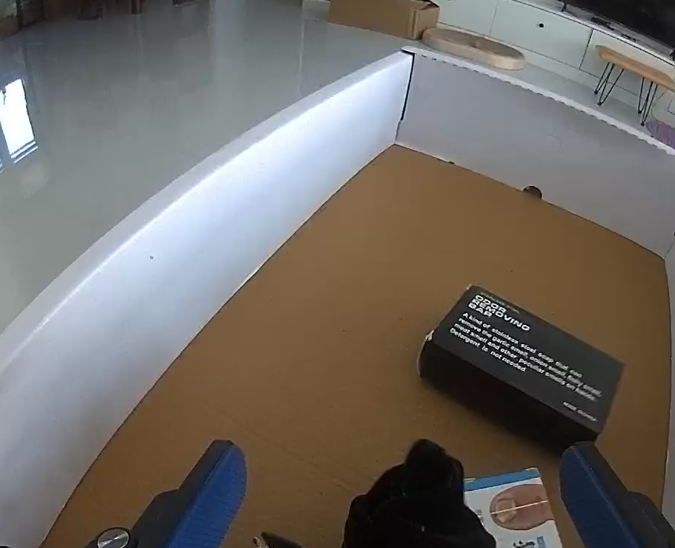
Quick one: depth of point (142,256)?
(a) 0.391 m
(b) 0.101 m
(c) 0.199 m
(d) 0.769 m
(c)
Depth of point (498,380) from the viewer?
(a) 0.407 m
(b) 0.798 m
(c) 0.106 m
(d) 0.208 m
(d)
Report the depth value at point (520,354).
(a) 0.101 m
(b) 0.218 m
(b)
